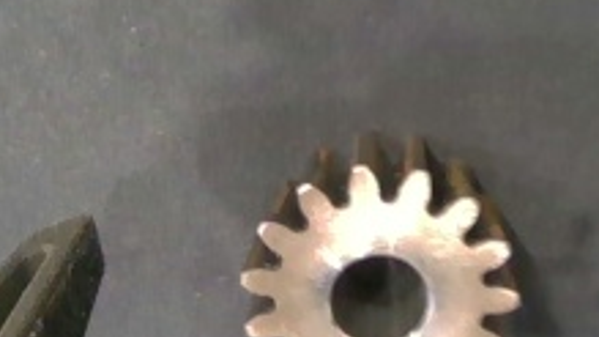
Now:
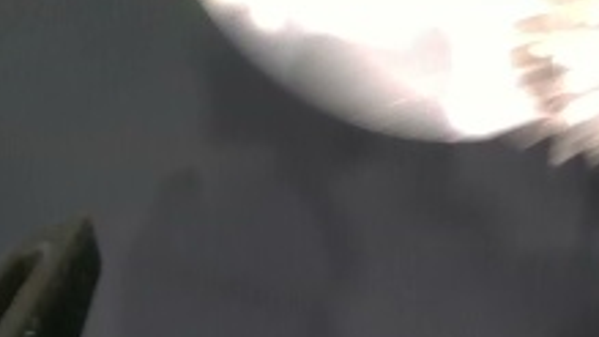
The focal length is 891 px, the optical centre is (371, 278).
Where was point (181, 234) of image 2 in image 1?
[571, 162]
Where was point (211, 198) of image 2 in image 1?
out of view
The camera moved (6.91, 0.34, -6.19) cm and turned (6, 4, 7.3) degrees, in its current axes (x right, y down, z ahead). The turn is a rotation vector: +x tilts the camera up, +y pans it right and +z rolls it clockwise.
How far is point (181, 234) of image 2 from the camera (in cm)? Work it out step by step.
Match in image 1: (571, 162)
Lens distortion: small
With the camera's turn undone = (571, 162) rotated by (-6, -4, -7.3) degrees = (495, 237)
Parallax in x = 495 − 181 = 314 px
Pixels from centre = 495 − 371 = 124 px
Depth = (focal length × move right − pixels from centre × move ahead) ÷ parallax = (891 × 6.91 − 124 × (-6.19)) ÷ 314 = (6156.81 − (-767.56)) ÷ 314 = 6924.37 ÷ 314 = 22.1 cm
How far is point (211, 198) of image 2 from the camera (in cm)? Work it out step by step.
Match in image 1: out of view, so can't triangulate
Depth ≈ 21.9 cm
